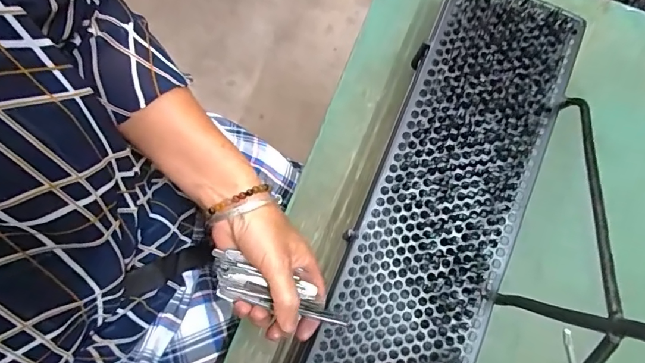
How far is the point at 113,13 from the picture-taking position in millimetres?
348

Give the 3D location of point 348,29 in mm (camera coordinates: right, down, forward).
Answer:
(73, -419, 1184)

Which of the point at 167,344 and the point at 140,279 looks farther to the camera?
the point at 167,344

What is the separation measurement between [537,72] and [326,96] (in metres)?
0.73

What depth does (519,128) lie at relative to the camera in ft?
1.39

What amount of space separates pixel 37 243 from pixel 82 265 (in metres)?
0.04

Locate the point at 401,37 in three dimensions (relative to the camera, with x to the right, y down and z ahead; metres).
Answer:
(0.094, -0.172, 0.513)

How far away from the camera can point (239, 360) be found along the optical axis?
449 mm

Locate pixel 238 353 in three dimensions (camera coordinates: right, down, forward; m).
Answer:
(-0.087, 0.180, 0.450)

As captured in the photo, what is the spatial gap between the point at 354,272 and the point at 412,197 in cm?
9.0

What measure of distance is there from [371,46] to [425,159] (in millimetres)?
176

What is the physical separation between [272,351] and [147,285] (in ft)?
0.47

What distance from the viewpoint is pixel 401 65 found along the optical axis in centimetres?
50.7

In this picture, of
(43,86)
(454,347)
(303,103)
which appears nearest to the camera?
(43,86)

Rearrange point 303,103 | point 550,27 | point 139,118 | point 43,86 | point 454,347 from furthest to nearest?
point 303,103
point 550,27
point 454,347
point 139,118
point 43,86

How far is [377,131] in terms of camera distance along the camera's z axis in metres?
0.50

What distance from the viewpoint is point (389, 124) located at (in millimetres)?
497

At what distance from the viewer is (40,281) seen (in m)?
0.27

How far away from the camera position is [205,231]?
1.657ft

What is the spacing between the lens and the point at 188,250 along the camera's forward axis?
0.47 metres

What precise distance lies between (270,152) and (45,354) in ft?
1.06

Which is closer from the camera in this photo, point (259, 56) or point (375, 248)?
point (375, 248)
